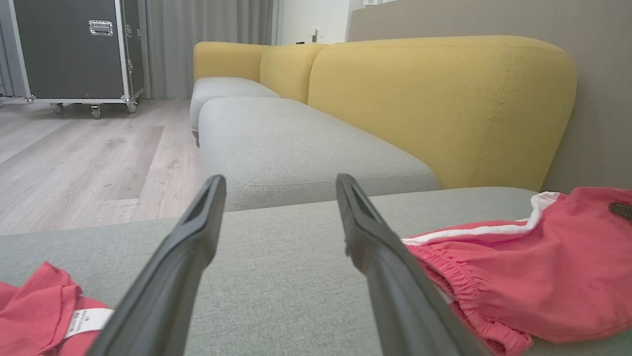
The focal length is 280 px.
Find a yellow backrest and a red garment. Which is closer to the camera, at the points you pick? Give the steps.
Yellow backrest: pixel (464, 98), depth ≈ 70.0 cm
Red garment: pixel (541, 277), depth ≈ 22.4 cm
Depths: 22.4 < 70.0
Answer: red garment
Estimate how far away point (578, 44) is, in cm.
70.7
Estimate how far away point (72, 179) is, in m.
1.25
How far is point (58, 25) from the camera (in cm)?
194.1
